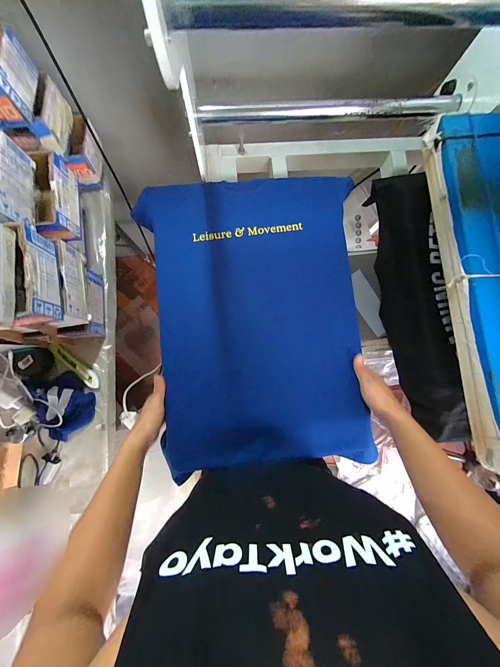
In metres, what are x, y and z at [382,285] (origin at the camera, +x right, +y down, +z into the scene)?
(0.329, -0.118, 0.589)

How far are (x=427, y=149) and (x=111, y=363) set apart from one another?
825 mm

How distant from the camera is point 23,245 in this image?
1.247ft

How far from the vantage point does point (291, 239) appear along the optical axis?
0.510m

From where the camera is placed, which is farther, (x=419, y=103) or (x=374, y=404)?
(x=419, y=103)

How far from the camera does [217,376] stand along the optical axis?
1.602ft

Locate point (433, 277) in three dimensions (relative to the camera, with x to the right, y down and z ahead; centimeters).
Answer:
(39.7, -12.1, 51.4)

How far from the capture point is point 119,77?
56.9 centimetres

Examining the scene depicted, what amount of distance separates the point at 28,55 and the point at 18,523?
3.340 feet

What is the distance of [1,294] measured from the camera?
33.9cm

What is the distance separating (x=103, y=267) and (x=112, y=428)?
41.6cm

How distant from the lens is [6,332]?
478mm

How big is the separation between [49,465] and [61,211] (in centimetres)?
56.4

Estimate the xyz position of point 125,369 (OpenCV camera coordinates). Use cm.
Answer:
(-68.6, 19.9, 131.0)

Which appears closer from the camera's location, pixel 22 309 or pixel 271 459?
pixel 22 309

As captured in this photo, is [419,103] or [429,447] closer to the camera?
[429,447]

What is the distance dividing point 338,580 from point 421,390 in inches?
17.83

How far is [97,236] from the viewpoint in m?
0.625

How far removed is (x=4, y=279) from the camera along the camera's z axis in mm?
346

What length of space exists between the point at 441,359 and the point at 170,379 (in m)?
0.550

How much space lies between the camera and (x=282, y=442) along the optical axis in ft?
1.580

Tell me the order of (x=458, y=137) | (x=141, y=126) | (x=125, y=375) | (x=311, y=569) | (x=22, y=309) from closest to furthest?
1. (x=311, y=569)
2. (x=22, y=309)
3. (x=458, y=137)
4. (x=141, y=126)
5. (x=125, y=375)

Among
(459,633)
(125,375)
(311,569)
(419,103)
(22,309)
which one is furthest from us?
(125,375)
